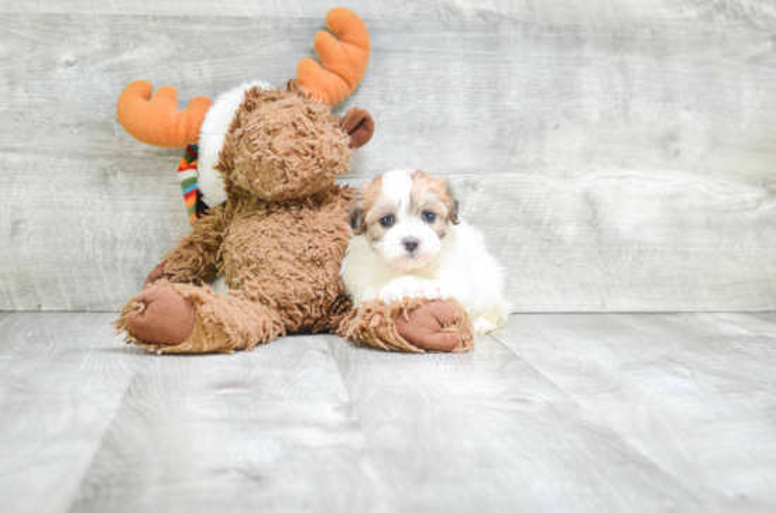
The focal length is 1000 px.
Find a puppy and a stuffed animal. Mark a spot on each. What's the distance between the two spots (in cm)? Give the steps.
Puppy: at (421, 250), depth ≈ 119.7 cm
Stuffed animal: at (270, 214), depth ≈ 130.2 cm
Gap across the image ≈ 19.9 cm
Depth gap = 130.2 - 119.7 = 10.5 cm
Distance = √(gap across the image² + depth gap²) = √(19.9² + 10.5²) = 22.5 cm
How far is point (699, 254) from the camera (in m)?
1.55
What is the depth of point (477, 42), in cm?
146.0
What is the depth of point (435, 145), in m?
1.47
